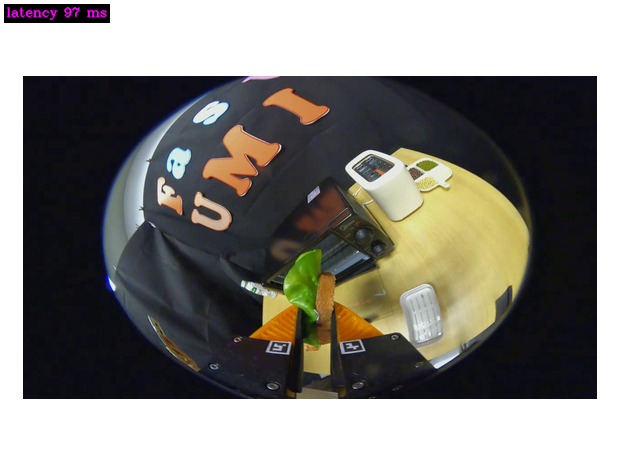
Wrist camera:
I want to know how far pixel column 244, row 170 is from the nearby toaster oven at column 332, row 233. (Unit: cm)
The distance is about 60.9 cm.
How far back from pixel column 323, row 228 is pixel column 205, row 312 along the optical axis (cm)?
Depth difference is 34.7 cm.
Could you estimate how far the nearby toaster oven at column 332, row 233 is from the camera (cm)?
That's 26.4 cm.
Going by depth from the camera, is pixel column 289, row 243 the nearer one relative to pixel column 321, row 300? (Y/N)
N
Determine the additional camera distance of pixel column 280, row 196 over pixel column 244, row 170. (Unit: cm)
About 14.4 cm.
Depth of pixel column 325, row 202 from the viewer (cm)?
31.9 cm from the camera.
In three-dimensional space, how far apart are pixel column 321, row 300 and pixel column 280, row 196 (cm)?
That's roughly 70.2 cm.
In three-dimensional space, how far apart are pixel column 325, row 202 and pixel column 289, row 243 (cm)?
14.2 cm
